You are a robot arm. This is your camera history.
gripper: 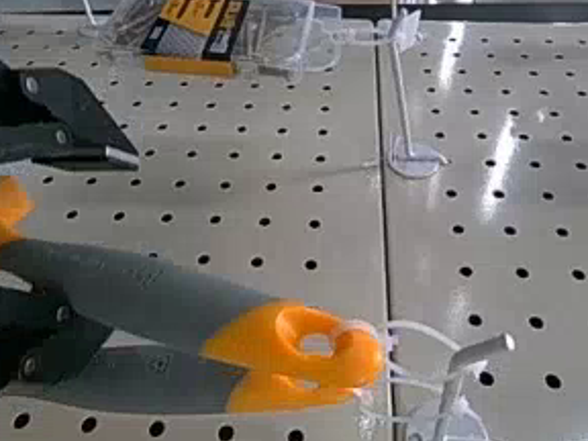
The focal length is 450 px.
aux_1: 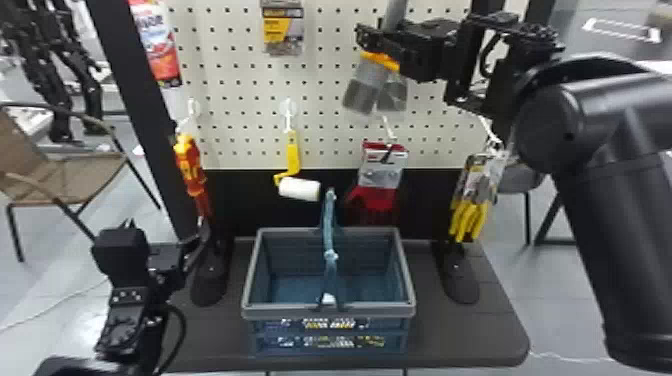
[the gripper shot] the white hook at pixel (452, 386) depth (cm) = 12.1
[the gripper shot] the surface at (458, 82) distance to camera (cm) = 34.7
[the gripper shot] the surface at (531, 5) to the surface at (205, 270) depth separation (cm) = 22.4
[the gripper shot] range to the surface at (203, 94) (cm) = 35.8
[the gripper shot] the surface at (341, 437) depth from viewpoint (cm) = 17.9
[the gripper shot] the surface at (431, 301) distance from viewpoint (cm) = 21.8
